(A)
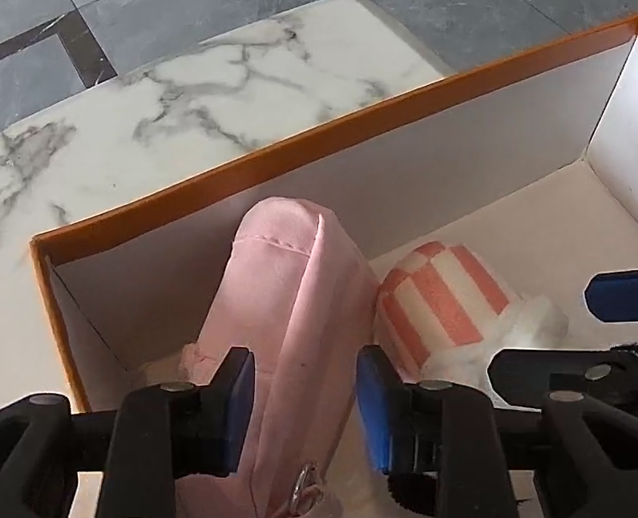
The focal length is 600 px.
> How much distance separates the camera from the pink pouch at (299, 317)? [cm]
19.5
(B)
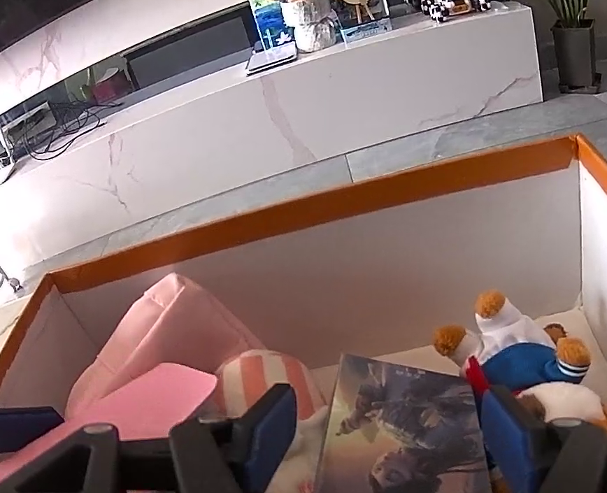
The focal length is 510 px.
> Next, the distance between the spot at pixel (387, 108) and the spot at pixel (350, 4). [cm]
33.7
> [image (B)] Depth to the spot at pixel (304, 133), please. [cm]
149.8
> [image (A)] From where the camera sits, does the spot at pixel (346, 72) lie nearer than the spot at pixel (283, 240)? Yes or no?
No.
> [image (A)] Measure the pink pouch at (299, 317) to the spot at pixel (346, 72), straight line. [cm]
24.6
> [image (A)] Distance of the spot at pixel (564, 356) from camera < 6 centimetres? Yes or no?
No.
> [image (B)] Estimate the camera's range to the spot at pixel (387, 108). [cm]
145.8
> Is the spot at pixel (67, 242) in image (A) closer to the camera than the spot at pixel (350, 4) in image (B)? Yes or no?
Yes.
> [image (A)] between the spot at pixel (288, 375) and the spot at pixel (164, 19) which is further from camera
spot at pixel (164, 19)
